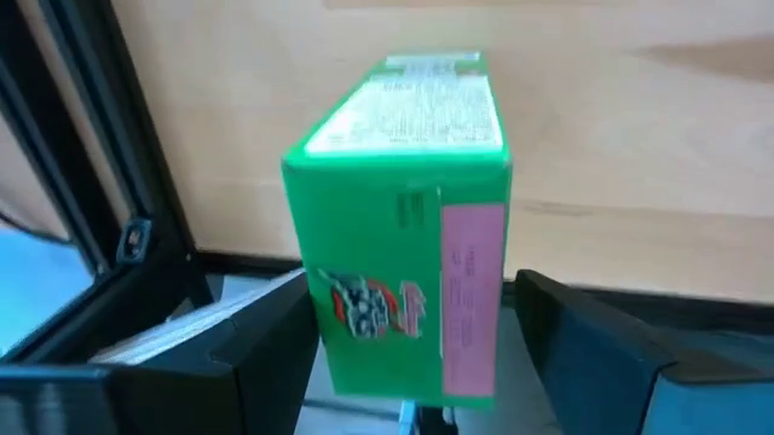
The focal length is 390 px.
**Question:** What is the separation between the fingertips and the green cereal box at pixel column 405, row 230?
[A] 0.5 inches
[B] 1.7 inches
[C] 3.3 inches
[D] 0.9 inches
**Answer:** [B]

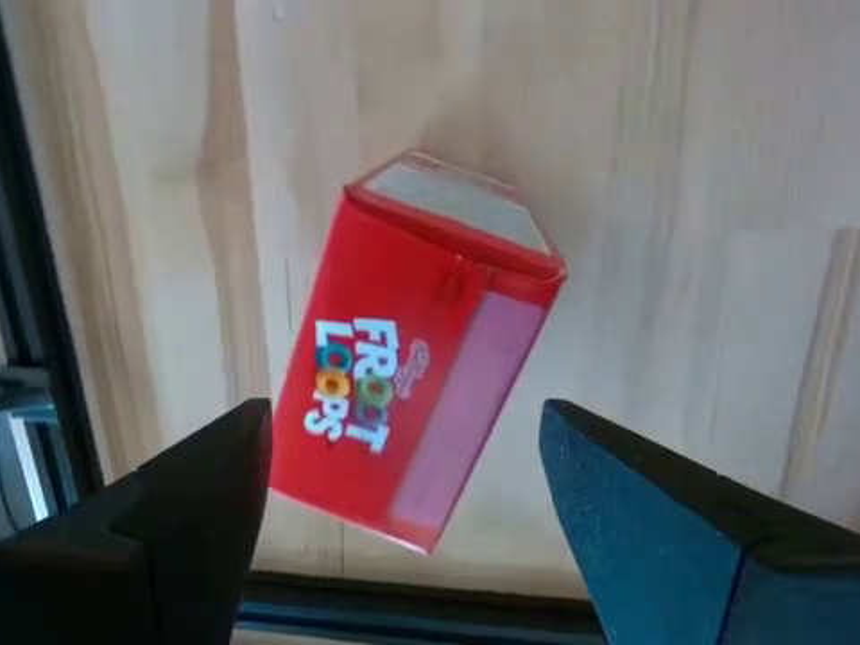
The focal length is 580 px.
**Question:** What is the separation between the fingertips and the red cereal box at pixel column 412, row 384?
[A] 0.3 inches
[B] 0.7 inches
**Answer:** [A]

